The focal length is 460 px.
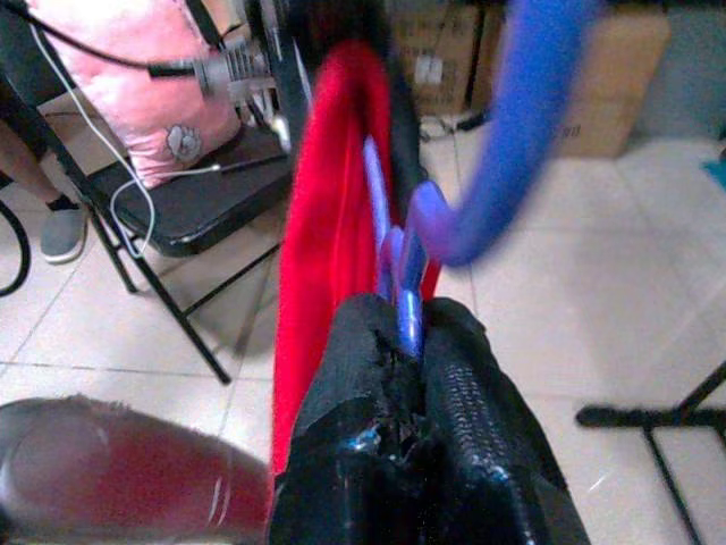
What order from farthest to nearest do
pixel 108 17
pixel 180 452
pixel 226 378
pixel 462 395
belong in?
pixel 226 378 → pixel 108 17 → pixel 180 452 → pixel 462 395

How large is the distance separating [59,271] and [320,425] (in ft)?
5.152

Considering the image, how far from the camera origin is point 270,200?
0.889 metres

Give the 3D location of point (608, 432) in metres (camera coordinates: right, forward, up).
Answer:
(0.484, 0.894, -0.324)

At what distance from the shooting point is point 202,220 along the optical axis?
0.825 metres

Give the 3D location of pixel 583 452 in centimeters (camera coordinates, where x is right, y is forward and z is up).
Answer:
(42.2, 86.8, -35.3)

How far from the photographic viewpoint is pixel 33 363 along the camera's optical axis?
3.666 feet

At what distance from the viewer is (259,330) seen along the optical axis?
113.7 cm

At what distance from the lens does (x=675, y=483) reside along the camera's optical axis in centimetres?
83.6

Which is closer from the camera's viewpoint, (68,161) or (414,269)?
(414,269)

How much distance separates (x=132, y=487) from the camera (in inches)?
11.90

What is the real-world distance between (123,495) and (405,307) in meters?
0.310

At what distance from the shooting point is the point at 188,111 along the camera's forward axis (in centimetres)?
87.7

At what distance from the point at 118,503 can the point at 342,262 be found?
10.93 inches

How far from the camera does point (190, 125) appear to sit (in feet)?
2.911

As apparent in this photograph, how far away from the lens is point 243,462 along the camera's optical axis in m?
0.408

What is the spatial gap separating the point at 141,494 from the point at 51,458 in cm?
6.3

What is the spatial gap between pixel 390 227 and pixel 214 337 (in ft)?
3.612

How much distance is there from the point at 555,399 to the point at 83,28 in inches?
43.76

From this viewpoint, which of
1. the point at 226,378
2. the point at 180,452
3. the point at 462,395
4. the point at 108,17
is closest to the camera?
the point at 462,395

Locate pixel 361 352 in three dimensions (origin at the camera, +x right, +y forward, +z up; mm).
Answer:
(0, 70, -13)

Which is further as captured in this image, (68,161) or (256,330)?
(256,330)

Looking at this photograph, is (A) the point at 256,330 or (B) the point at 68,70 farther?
(A) the point at 256,330
